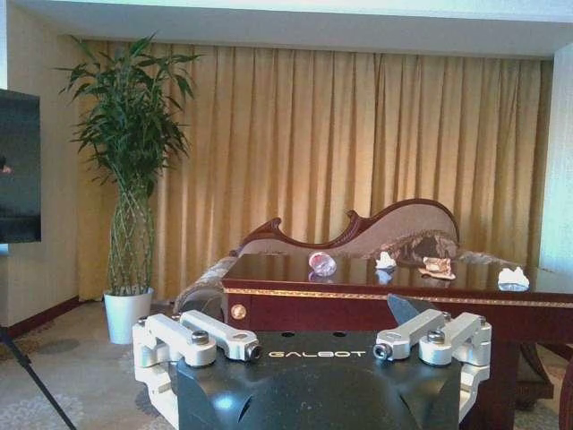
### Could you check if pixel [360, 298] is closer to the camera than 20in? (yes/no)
No

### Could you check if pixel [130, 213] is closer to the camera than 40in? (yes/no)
No

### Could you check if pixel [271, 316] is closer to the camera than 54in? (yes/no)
Yes

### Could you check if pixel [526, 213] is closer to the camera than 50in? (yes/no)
No

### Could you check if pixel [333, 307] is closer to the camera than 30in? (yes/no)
No

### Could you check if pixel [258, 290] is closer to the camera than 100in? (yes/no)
Yes

